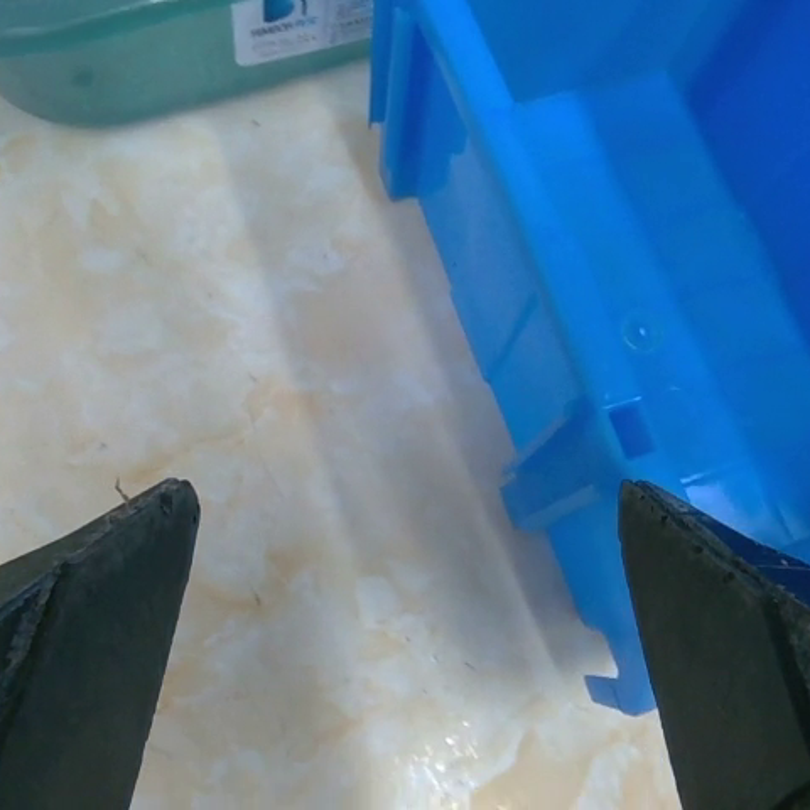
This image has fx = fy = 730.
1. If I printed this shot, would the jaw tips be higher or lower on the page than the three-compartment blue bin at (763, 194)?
Lower.
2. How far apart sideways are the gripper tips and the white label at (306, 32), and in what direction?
Left by 37mm.
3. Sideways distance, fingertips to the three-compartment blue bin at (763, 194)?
Right by 142mm.
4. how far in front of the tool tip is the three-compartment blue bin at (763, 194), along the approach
168mm.
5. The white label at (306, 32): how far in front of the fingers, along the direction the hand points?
197mm.
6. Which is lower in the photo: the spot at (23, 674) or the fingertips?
The spot at (23, 674).
